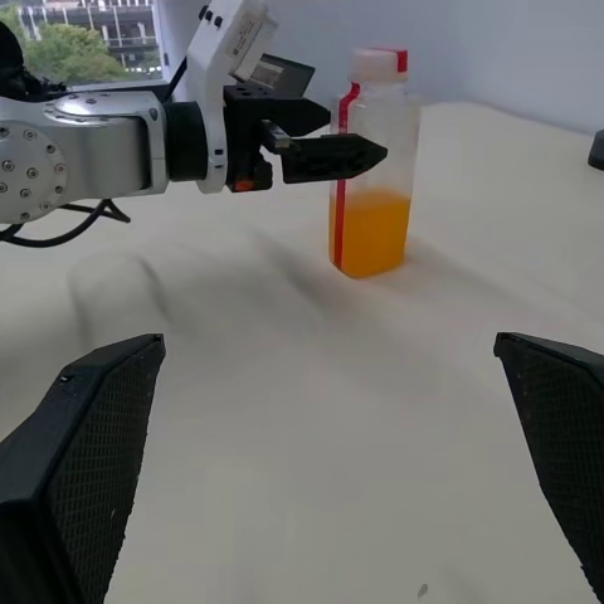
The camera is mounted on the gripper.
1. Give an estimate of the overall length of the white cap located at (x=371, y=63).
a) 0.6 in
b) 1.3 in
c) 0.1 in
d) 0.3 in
b)
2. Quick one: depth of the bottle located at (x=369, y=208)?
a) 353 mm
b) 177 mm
a)
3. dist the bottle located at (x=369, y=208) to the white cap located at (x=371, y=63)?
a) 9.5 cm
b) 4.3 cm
a)
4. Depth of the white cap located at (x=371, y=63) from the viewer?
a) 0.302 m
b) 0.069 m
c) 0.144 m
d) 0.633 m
a)
